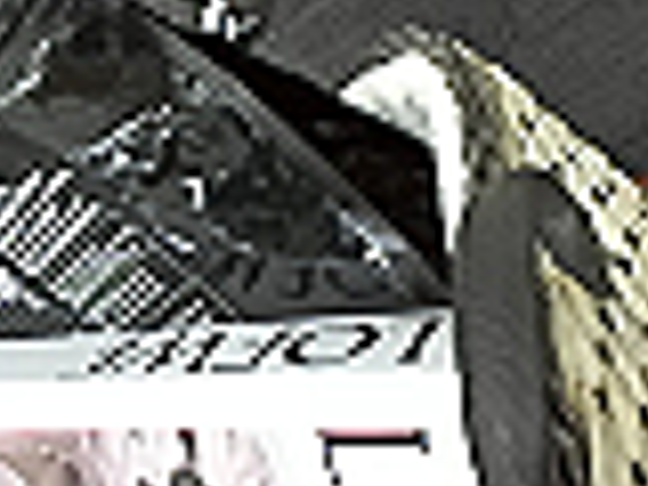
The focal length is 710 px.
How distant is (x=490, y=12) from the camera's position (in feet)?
2.900

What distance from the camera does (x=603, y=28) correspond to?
2.523 feet

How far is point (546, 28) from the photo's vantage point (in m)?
0.823

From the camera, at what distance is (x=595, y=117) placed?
0.769 meters

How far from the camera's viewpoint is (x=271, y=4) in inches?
48.72

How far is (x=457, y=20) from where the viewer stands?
92.4cm

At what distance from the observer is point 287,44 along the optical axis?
1.194 m
